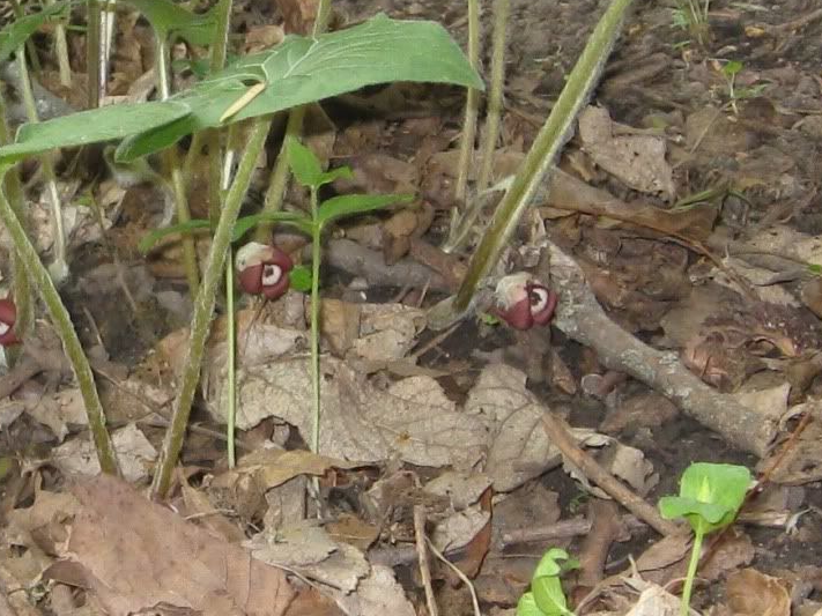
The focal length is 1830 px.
Which is closer: the dry brown leaf located at <365, 414>, the green leaf located at <317, 75>? The green leaf
How far does the surface at <412, 247> lie from the point of view of this shot? 30.3 inches
Identify the one closer to the camera: the plant stem located at <208, 308> or the surface at <548, 36>. The plant stem located at <208, 308>
From where this photo was taken, how far away is the surface at <59, 457>? 27.2 inches
Determine whether the dry stick located at <651, 362> is located at a distance greater than 50 inches from the camera. No
From the camera, how far is the surface at <165, 370>? 28.6 inches
